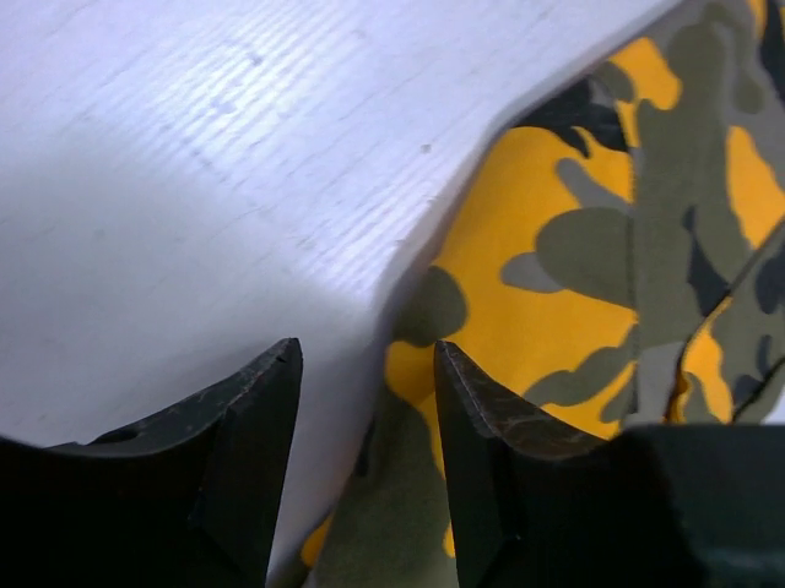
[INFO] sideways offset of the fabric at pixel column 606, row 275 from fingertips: Right: 88 mm
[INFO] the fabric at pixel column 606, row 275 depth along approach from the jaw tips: 39 mm
